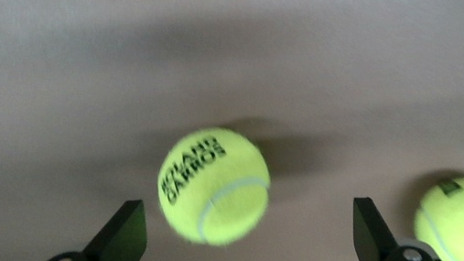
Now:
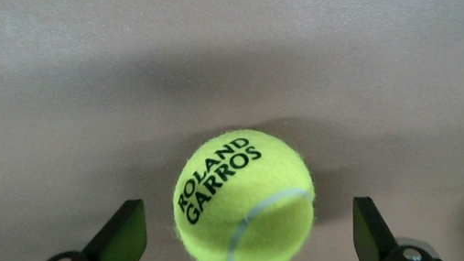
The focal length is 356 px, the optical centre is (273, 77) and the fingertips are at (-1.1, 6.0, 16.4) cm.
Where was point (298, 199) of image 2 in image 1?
[251, 186]
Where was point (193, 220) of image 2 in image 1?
[172, 201]
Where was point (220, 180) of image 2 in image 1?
[192, 172]
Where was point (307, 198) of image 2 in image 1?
[259, 185]
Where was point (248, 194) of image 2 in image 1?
[213, 183]
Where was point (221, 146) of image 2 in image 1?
[195, 143]
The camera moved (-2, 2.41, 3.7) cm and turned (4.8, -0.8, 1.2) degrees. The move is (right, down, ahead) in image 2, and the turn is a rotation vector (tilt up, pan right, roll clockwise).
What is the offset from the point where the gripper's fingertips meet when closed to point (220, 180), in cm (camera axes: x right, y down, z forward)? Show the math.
In image 1: (192, 172)
Lens distortion: small
With the camera's turn undone = (192, 172) rotated by (-4.8, 0.8, -1.2) degrees = (197, 206)
Parallax in y = 206 − 180 = 26 px
Pixels from centre = 206 − 77 = 129 px
Depth = (focal length × move down − pixels from centre × move ahead) / parallax = (356 × 2.41 − 129 × 3.7) / 26 = (857.96 − 477.3) / 26 = 380.66 / 26 = 14.6 cm
Right of the camera = (x − centre x) × depth / focal length = (220 − 273) × 14.6 / 356 = -2.2 cm
Down from the camera = (y − centre y) × depth / focal length = (180 − 77) × 14.6 / 356 = 4.2 cm
From the fingertips = (right, down, depth) − fingertips = (-2.2, 4.2, 14.6) − (-1.1, 6.0, 16.4) = (-1.1, -1.8, -1.8) cm
Is that point where the fingertips would close? no
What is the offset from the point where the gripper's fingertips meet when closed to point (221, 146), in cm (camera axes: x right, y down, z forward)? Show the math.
In image 1: (195, 143)
Lens distortion: small
With the camera's turn undone = (195, 143) rotated by (-4.8, 0.8, -1.2) degrees = (200, 176)
Parallax in y = 176 − 146 = 30 px
Pixels from centre = 176 − 77 = 99 px
Depth = (focal length × move down − pixels from centre × move ahead) / parallax = (356 × 2.41 − 99 × 3.7) / 30 = (857.96 − 366.3) / 30 = 491.66 / 30 = 16.4 cm
Right of the camera = (x − centre x) × depth / focal length = (221 − 273) × 16.4 / 356 = -2.4 cm
Down from the camera = (y − centre y) × depth / focal length = (146 − 77) × 16.4 / 356 = 3.2 cm
From the fingertips = (right, down, depth) − fingertips = (-2.4, 3.2, 16.4) − (-1.1, 6.0, 16.4) = (-1.3, -2.8, 0.0) cm
Is that point where the fingertips would close? no
